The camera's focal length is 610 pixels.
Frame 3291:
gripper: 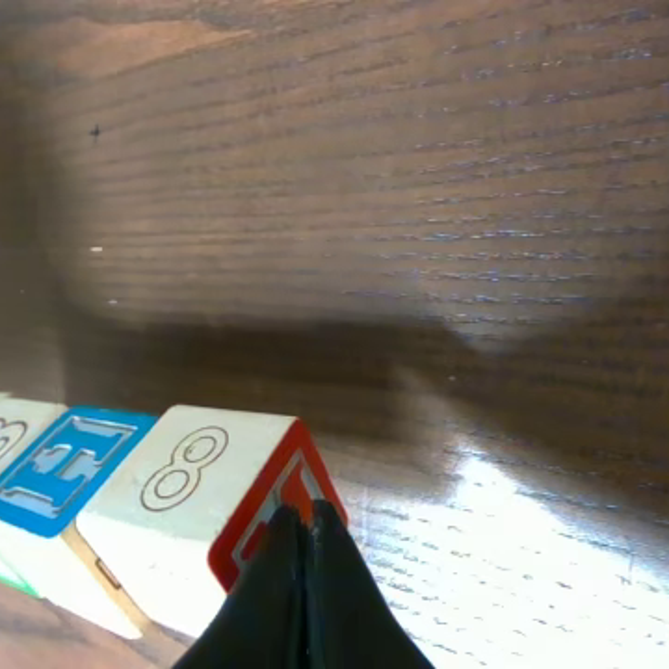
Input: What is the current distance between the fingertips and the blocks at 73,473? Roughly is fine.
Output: The gap is 5 cm.
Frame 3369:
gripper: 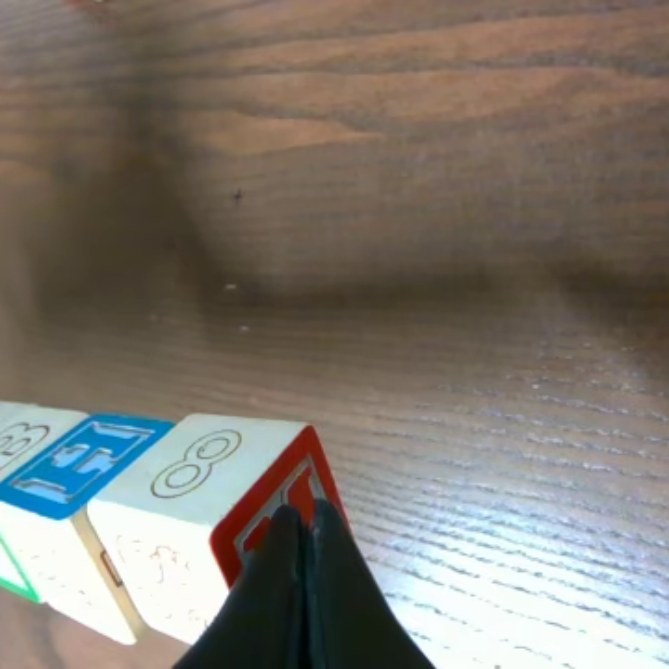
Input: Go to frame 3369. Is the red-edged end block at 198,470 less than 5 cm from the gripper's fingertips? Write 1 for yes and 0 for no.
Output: 1
